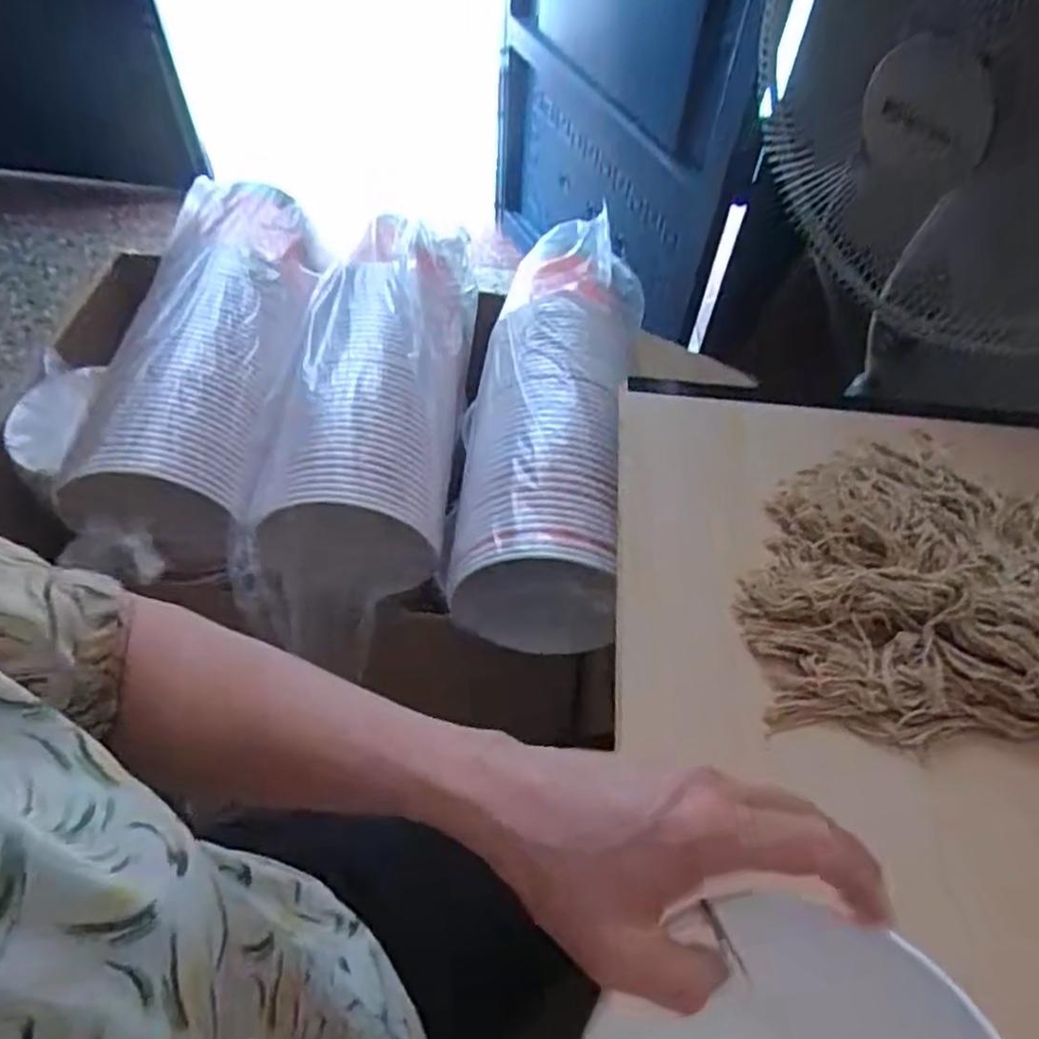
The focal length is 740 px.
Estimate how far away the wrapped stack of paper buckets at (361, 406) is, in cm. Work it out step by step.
Endpoints: (429, 227), (329, 590)
Real span ≈ 38.6 cm
Span in pixels = sqrt((429 - 329)^2 + (590 - 227)^2) = 377 px
Distance from the camera = focal length * real span / span in pixels = 740 * 38.6 / 377 = 75.8 cm
